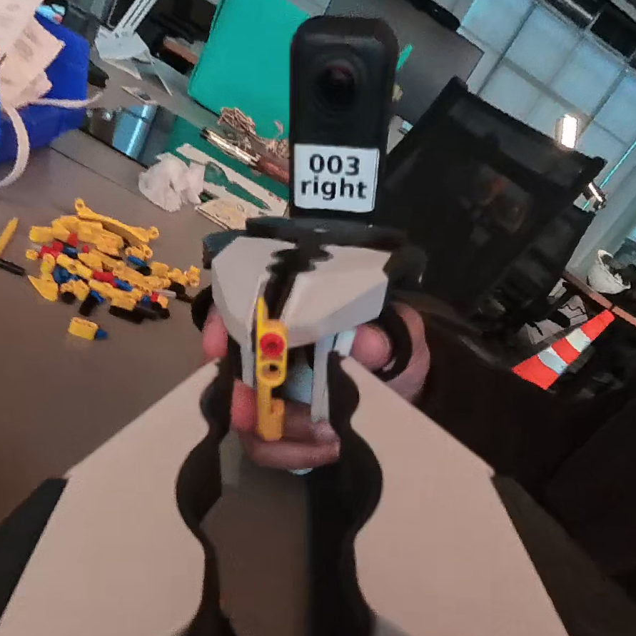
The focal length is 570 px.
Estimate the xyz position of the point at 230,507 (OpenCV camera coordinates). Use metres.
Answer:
(-0.045, 0.100, 0.280)

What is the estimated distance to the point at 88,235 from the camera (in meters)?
0.455

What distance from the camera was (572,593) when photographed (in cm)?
7.1

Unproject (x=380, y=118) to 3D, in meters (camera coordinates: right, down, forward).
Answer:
(0.027, -0.082, 0.271)

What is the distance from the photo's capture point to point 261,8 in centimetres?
131.7

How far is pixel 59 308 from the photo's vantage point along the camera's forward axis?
0.359 meters

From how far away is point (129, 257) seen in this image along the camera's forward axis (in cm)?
46.9

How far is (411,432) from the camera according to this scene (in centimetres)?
10.4

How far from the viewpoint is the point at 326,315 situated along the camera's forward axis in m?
0.164

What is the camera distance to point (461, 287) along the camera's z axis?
122.9 centimetres

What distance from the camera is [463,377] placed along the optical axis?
335mm
